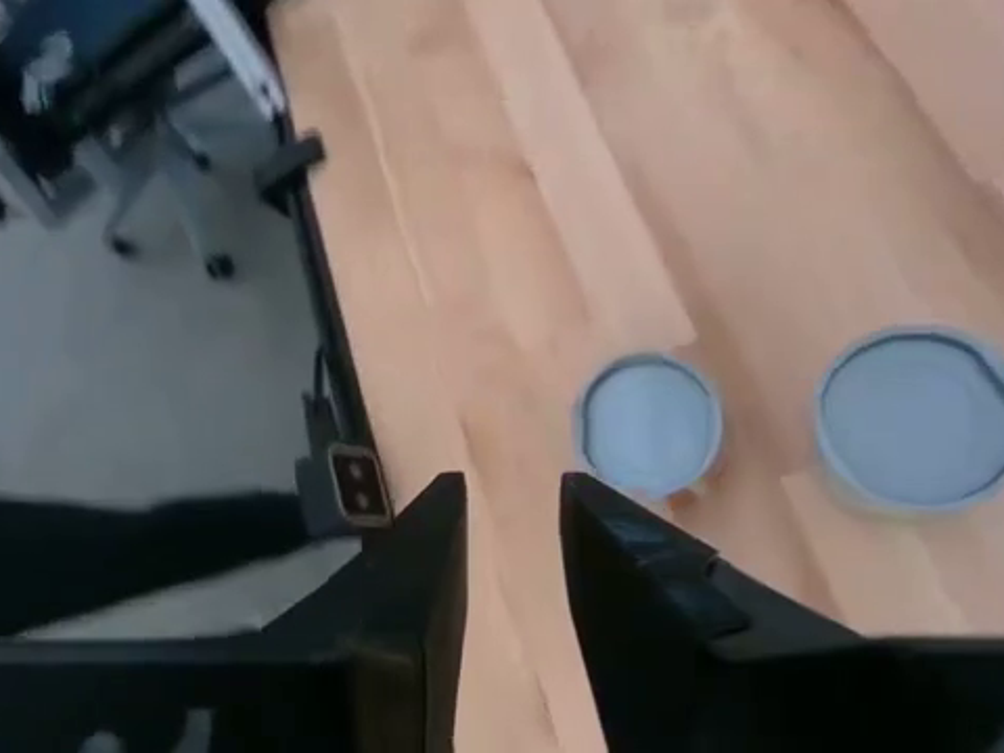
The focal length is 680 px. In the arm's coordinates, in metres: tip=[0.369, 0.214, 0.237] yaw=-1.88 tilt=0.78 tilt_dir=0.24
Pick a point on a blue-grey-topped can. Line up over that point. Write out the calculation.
Blue-grey-topped can: pixel (925, 406)
Spot straight below the gripper: (719, 551)
Error right in the picture ≈ 0.081 m
Error up in the picture ≈ 0.045 m
Picture right, in the arm's axes = (cos(yaw), sin(yaw)) = (cos(-1.88), sin(-1.88)) = (-0.304, -0.953)
Picture up, in the arm's axes = (-sin(yaw), cos(yaw)) = (0.953, -0.304)
Move = error right * picture right + error up * picture up = 0.081 * (-0.304, -0.953) + 0.045 * (0.953, -0.304) = (0.018, -0.091) m
Goal = tip + move = (0.369, 0.214) + (0.018, -0.091) = (0.387, 0.123) m
Length of the move = sqrt(0.018^2 + (-0.091)^2) = 0.093 m
Lined up already (within 0.02 m)? 0.093 >= 0.02, so no
